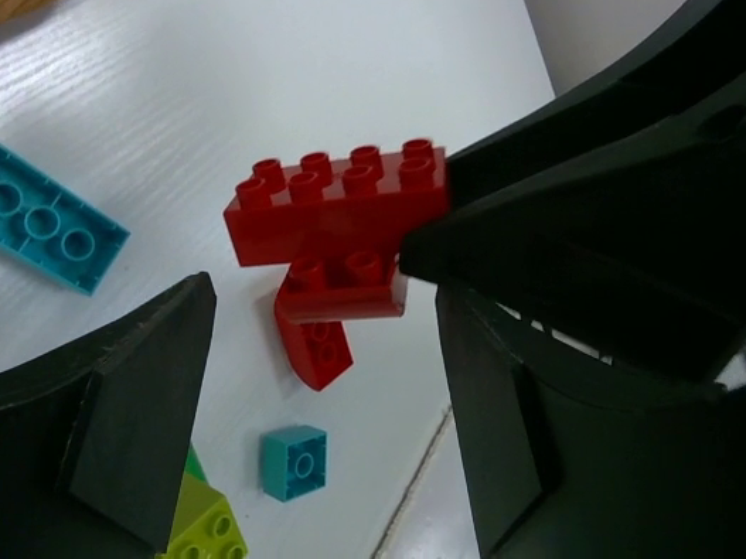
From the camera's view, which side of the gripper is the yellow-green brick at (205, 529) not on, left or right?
right

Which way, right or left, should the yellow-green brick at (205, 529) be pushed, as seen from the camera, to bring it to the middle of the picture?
right

